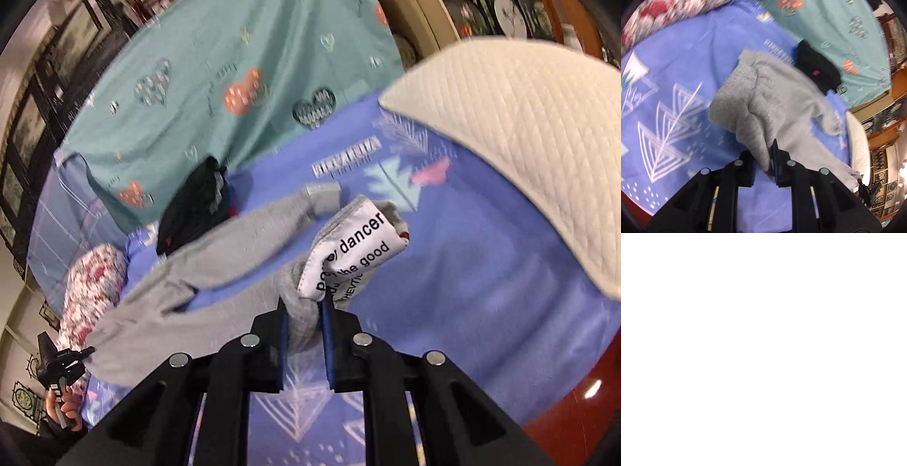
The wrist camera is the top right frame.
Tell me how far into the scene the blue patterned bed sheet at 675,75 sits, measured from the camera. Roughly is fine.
154 mm or so.
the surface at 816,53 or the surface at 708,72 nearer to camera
Should be the surface at 708,72.
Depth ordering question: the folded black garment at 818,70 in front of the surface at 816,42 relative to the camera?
Yes
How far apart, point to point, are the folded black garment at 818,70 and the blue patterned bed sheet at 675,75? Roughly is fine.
About 452 mm apart.
